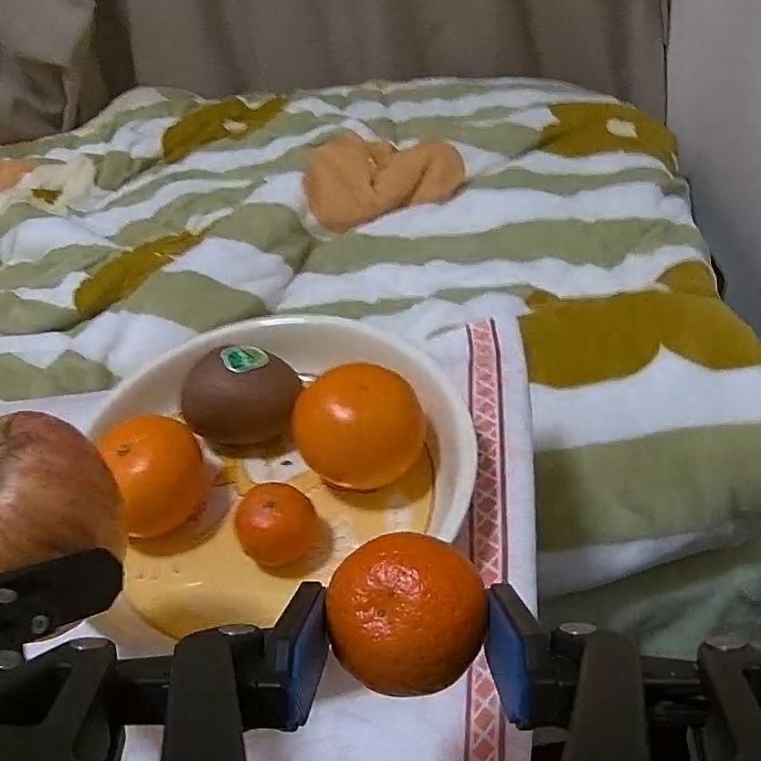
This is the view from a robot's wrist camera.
<question>If only the left half of the picture were blacked out, would the medium orange at (153, 473) be mostly blacked out too? Format: JSON</question>
<answer>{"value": "yes"}</answer>
<question>If this shot were displayed unmirrored, unlike a selfie preview, is the large orange at (361, 424) on the left or right of the brown kiwi? Format: JSON</question>
<answer>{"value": "right"}</answer>
<question>Counting pixel columns from the left edge, does the large orange at (361, 424) sit in a higher-numbered column than the brown kiwi? Format: JSON</question>
<answer>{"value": "yes"}</answer>
<question>Which side of centre, right or left, is the only one the medium orange at (153, 473) is present in? Format: JSON</question>
<answer>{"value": "left"}</answer>
